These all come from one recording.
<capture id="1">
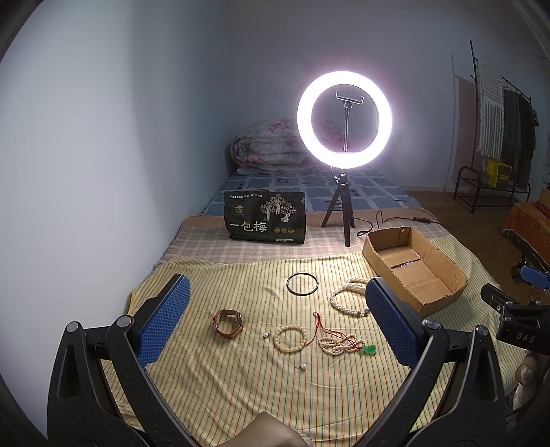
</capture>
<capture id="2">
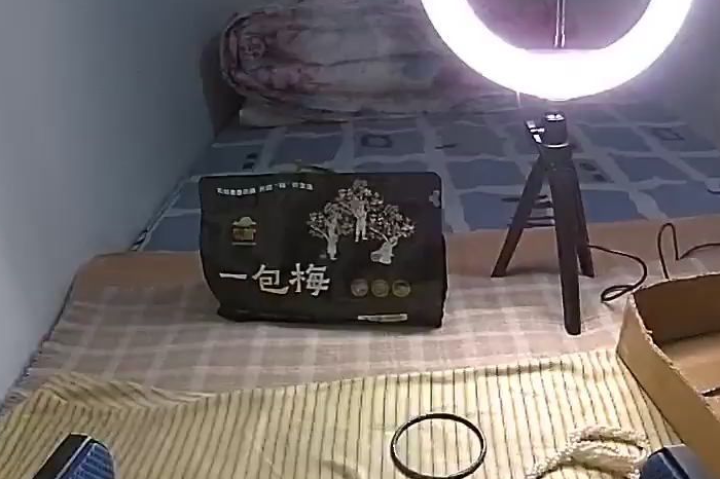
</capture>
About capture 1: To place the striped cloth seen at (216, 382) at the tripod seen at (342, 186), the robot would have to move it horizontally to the right in the image.
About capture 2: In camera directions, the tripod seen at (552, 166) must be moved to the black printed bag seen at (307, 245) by 23.0 cm to the left, 7.4 cm down and 2.6 cm forward.
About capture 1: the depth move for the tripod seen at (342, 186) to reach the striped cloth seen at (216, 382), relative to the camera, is closer
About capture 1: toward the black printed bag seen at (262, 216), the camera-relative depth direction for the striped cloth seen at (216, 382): farther
